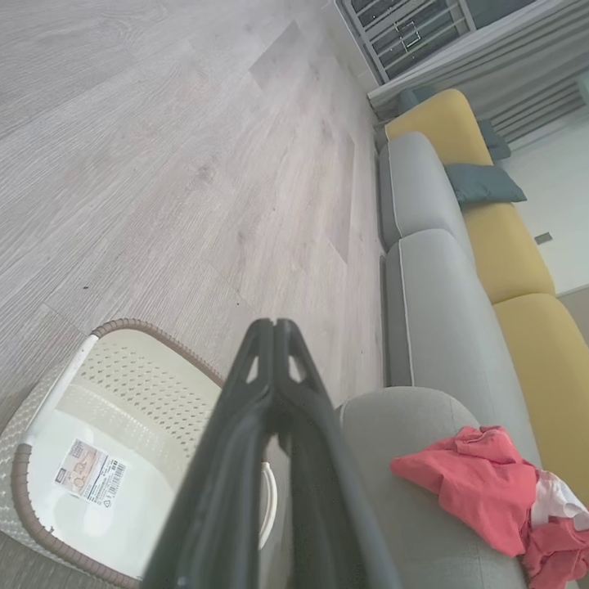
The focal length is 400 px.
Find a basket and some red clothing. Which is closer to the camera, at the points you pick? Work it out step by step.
Basket: pixel (85, 467), depth ≈ 48.1 cm
Red clothing: pixel (474, 469), depth ≈ 59.0 cm
Depths: 48.1 < 59.0
Answer: basket
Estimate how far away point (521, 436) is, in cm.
115.7
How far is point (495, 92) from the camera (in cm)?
355.1
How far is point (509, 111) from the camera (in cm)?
362.4
